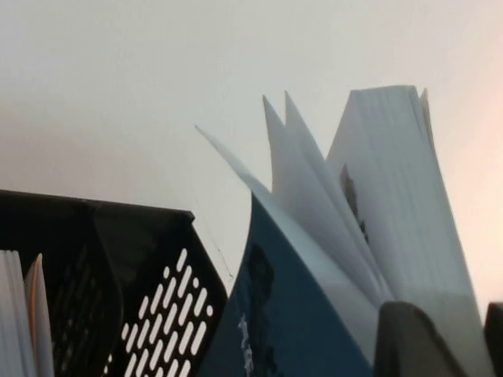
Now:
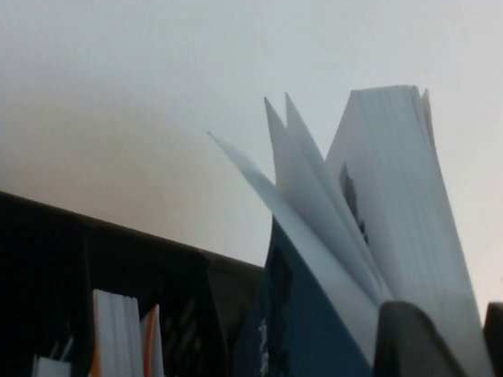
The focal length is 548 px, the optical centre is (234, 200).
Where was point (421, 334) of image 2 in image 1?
on the gripper
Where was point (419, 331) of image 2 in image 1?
on the gripper
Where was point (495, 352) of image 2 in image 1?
on the gripper
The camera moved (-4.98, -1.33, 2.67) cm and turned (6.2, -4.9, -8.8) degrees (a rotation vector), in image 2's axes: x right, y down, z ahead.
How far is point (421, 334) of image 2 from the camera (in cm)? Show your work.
In image 1: it moves with the camera, so can't triangulate
Depth by eye ≈ 9.3 cm
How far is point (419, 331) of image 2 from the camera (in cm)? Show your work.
In image 1: it moves with the camera, so can't triangulate
Depth by eye ≈ 9.5 cm
